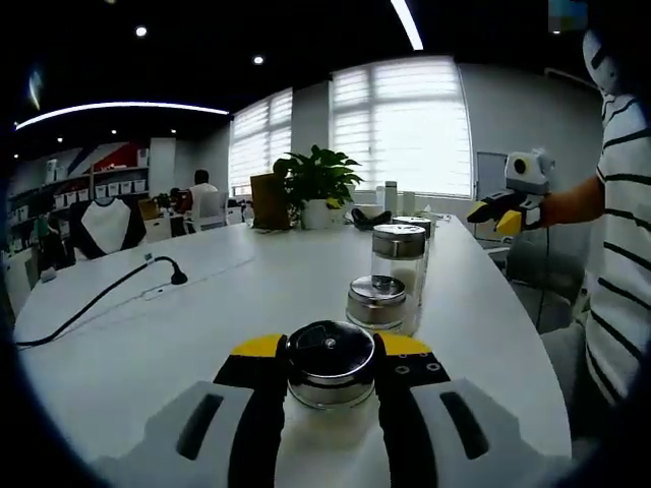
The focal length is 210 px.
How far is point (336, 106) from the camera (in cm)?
241.0
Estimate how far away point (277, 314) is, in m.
0.265
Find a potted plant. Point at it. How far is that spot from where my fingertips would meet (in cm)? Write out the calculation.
Where the fingertips would meet: pixel (328, 323), depth ~ 12.4 cm
Potted plant: pixel (315, 178), depth ~ 86.1 cm
Ahead = object depth - fingertip depth = 86.1 - 12.4 = 73.7 cm
Right of the fingertips ~ -6.7 cm
Down from the fingertips ~ -31.1 cm
Total distance = sqrt(ahead**2 + right**2 + down**2) = sqrt(73.7**2 + (-6.7)**2 + (-31.1)**2) = 80.3 cm
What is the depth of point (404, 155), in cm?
213.7
